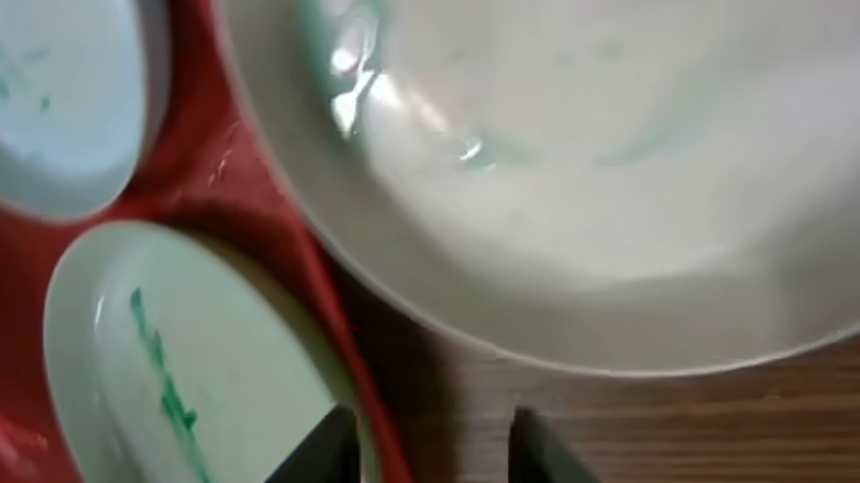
left-right and up-down from the gripper's centerline to the cream-white plate located at (635, 116) ... right 4.6 cm, up 3.8 cm
